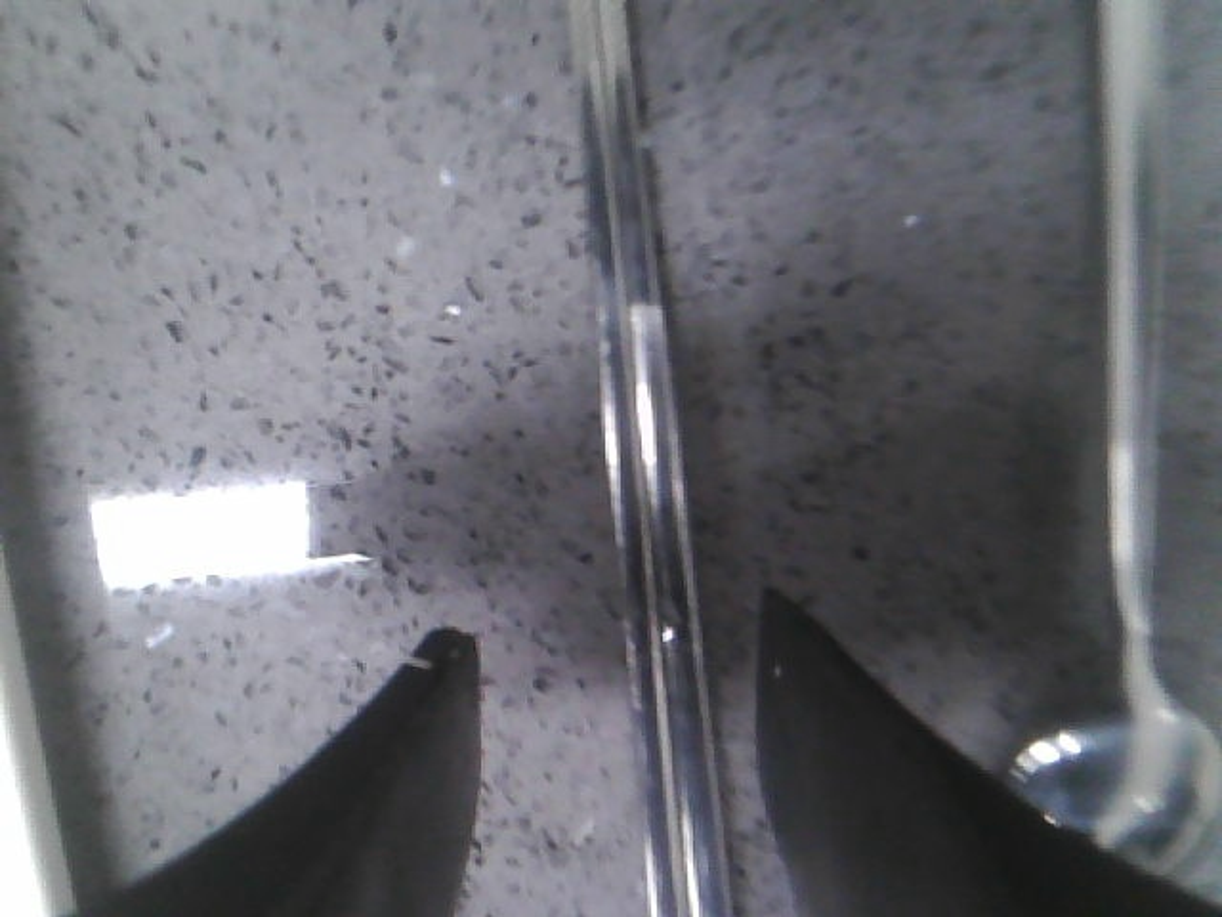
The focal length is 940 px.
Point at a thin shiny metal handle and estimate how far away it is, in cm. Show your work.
Location: (684, 849)
Opposite edges: (607, 462), (681, 455)
Size in pixels = √((681 − 607)² + (462 − 455)²) = 74 px
Physical size ≈ 1.2 cm
Distance from the camera = focal length × physical size ÷ size in pixels = 940 × 1.2 ÷ 74 = 15.2 cm
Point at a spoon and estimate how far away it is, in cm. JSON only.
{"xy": [1135, 782], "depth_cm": 15.6}
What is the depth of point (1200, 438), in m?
0.148
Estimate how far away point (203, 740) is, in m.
0.153
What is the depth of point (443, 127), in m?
0.139
